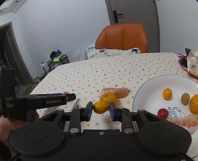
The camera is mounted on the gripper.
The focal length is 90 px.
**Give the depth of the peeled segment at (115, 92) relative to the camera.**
About 22.0 centimetres.

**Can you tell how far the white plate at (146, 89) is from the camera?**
About 18.8 centimetres.

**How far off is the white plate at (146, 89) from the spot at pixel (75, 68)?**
About 35.4 centimetres.

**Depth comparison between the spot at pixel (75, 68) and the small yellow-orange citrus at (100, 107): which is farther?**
The spot at pixel (75, 68).

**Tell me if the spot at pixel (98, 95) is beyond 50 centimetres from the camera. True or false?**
False.

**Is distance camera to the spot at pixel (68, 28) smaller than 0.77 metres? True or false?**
False.

